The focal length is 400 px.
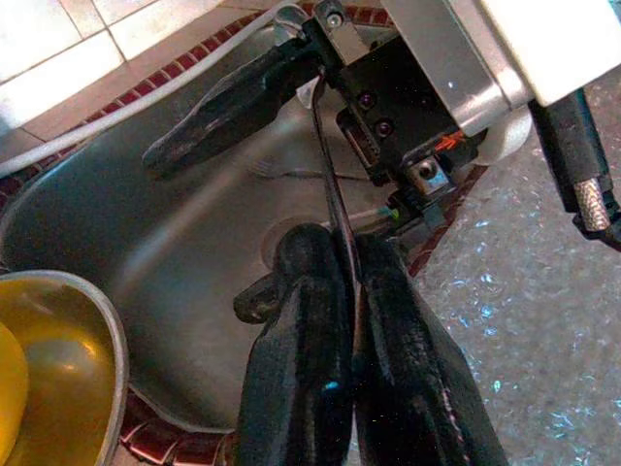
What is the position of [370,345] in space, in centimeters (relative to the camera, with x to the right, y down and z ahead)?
(0.9, 1.9, 6.7)

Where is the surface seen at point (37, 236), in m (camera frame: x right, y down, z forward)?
(-0.233, 0.003, 0.327)

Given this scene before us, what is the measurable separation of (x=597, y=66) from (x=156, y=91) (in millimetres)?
405

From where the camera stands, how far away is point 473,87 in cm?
7.3

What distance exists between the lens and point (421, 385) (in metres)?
0.057

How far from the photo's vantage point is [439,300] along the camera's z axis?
0.166 meters

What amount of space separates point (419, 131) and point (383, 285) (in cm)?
6.5

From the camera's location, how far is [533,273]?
0.551 feet

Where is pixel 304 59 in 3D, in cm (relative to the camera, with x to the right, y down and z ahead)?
(-0.4, -6.6, 14.9)

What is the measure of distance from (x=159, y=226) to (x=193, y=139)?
33.8 centimetres

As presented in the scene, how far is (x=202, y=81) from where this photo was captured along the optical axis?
42.9cm

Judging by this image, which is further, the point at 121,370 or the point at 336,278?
the point at 121,370

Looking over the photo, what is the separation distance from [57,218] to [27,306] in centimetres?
17.6

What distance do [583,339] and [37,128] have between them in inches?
18.14

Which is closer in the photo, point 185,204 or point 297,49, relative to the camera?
point 297,49

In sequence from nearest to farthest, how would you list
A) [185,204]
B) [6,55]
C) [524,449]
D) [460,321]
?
[524,449], [460,321], [6,55], [185,204]

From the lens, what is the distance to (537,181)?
19.7cm

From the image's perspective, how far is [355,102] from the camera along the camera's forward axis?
0.130 m

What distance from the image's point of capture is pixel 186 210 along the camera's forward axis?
0.471 meters

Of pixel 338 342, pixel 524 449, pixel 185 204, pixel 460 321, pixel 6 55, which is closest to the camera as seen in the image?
pixel 338 342

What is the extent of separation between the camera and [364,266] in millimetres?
85

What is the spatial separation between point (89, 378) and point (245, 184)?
0.343 m

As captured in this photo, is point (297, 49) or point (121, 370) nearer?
point (297, 49)
